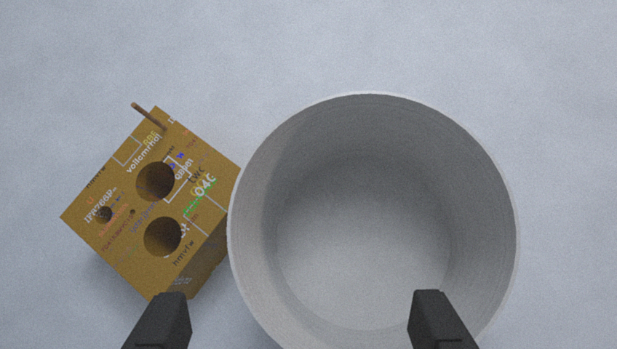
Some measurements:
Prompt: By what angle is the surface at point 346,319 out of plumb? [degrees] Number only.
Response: 90

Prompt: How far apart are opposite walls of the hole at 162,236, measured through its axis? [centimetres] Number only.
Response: 3.3

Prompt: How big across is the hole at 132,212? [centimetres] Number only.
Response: 0.5

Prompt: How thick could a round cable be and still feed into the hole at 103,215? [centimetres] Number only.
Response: 1.6

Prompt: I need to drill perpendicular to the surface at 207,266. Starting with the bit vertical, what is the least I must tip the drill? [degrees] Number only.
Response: 90

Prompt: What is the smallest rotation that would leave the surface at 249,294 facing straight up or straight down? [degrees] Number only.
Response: 90

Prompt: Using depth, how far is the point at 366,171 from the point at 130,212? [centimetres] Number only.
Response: 21.4

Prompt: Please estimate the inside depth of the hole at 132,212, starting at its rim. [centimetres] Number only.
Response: 0.4

